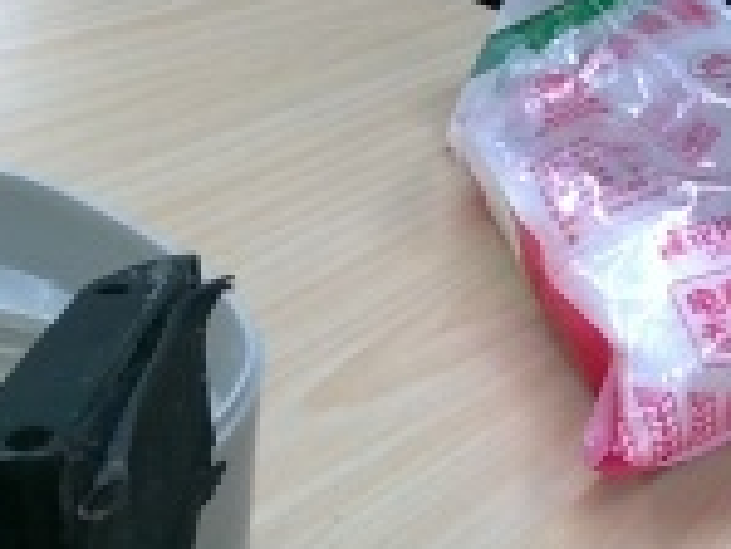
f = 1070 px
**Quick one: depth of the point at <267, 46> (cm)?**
46.0 cm.

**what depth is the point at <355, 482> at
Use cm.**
25.6 cm.

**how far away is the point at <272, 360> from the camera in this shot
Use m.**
0.289 m.

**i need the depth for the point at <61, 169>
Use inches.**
14.0 in.

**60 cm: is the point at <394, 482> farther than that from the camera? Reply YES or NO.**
NO.

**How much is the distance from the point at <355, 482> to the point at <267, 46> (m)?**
0.255 m.

